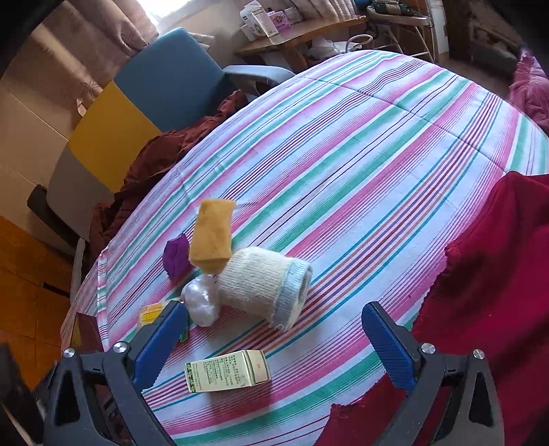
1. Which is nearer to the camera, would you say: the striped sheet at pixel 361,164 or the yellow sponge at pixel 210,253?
yellow sponge
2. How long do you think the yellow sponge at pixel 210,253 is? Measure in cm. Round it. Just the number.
7
